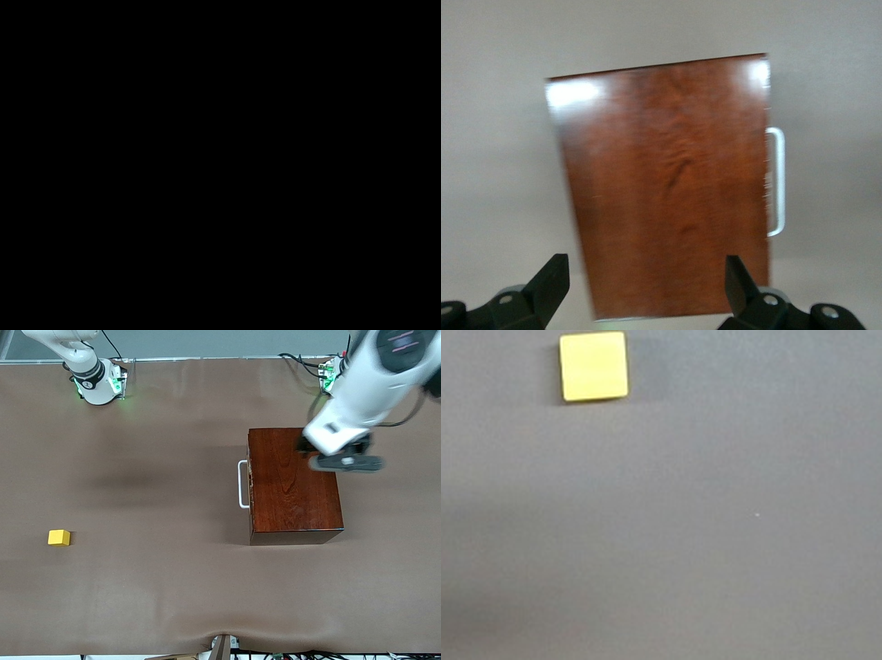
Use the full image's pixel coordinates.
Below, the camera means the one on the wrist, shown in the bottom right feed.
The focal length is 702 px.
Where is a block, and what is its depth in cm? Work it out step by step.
Pixel: (592, 366)
Edge pixels: (558, 369), (627, 364)
Apparent size = sqrt((627 - 558)^2 + (369 - 364)^2) = 69 px
True size: about 5.3 cm
Distance from the camera = focal length * true size / apparent size = 702 * 5.3 / 69 = 53.9 cm
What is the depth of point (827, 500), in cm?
59.7
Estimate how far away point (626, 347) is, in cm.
58.1
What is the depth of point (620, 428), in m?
0.59
